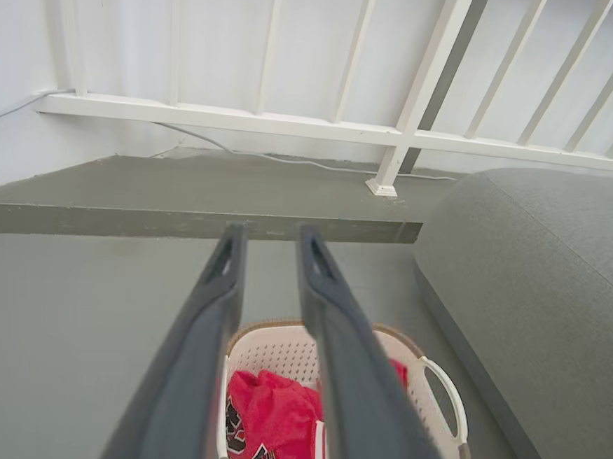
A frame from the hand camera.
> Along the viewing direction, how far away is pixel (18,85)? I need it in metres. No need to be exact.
0.57 metres
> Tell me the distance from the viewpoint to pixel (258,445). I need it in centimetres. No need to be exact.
41 centimetres
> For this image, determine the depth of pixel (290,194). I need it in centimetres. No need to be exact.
89 centimetres
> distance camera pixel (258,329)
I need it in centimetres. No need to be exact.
47 centimetres
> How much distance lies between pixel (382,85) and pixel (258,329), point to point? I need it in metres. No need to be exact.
0.88 metres
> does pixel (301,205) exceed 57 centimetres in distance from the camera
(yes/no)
Yes
